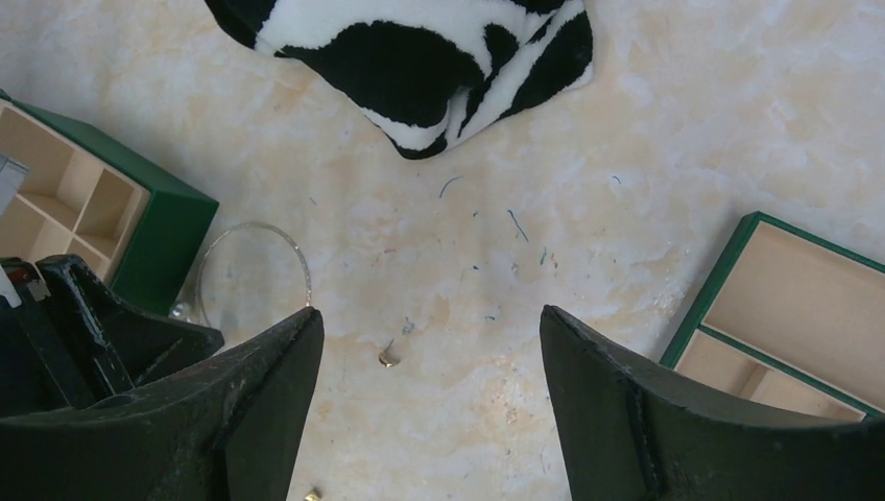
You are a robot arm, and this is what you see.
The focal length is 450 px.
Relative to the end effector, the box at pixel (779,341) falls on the right.
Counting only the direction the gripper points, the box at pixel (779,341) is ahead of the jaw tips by 0.041 m.
